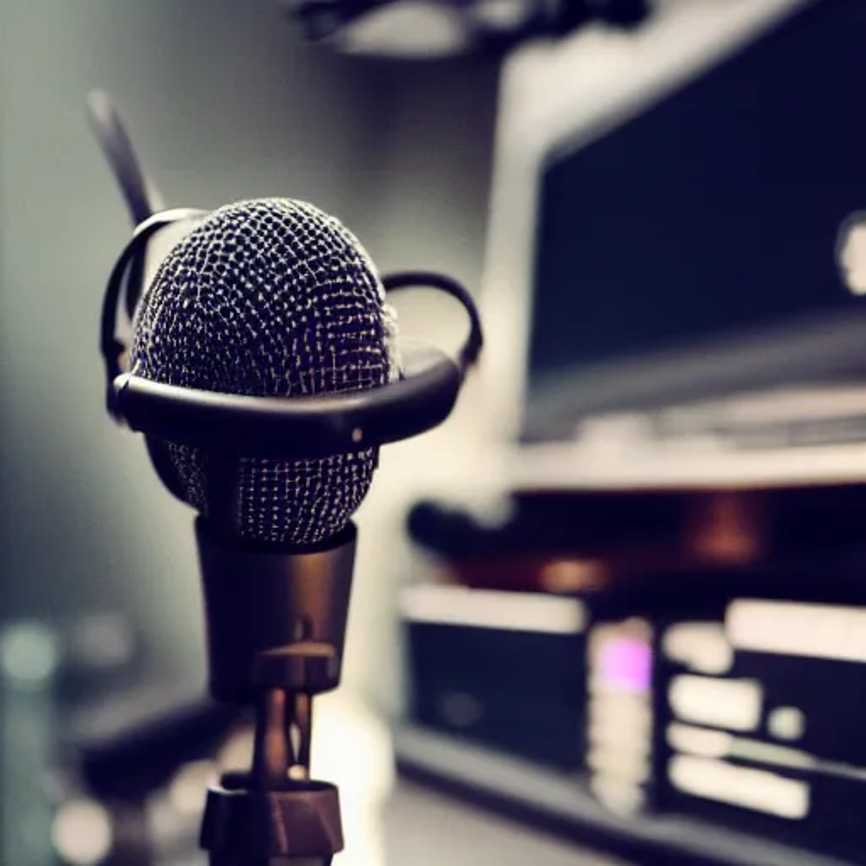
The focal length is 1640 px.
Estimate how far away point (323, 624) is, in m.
0.333
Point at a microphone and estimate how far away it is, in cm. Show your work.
Location: (269, 345)
Edges: (259, 203), (283, 542)
Size in pixels = √((283 - 259)² + (542 - 203)²) = 340 px
Physical size ≈ 6.5 cm
Distance = focal length · physical size / size in pixels = 1640 · 6.5 / 340 = 31.4 cm
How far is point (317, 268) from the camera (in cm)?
31.5
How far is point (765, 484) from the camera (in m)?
0.486
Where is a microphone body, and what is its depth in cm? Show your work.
Location: (274, 614)
Edges: (246, 704), (295, 550)
Size in pixels = √((295 - 246)² + (704 - 550)²) = 162 px
Physical size ≈ 3.3 cm
Distance = focal length · physical size / size in pixels = 1640 · 3.3 / 162 = 33.4 cm
